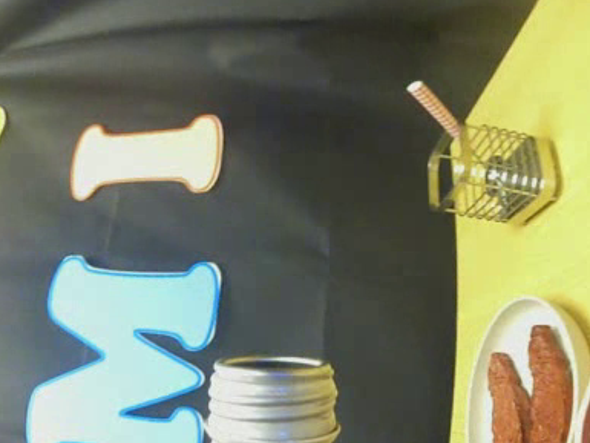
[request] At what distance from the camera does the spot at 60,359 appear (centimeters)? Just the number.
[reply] 65
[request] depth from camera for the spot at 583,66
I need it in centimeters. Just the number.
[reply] 37
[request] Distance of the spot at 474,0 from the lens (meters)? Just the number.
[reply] 0.76
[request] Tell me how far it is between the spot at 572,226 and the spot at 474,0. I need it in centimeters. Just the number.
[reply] 60
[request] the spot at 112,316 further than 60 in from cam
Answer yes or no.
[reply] no
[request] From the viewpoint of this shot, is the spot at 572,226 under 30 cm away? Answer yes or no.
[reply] no
